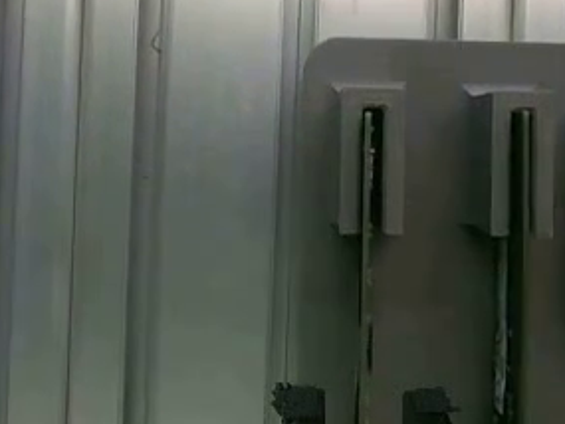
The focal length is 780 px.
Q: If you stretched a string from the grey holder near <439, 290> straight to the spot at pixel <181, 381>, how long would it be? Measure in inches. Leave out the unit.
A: 2.9
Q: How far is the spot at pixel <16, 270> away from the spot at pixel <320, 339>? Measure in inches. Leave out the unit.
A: 3.3
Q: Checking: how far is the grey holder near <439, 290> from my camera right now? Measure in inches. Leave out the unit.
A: 8.2
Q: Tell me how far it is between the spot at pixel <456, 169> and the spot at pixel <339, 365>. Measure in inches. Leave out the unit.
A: 2.4
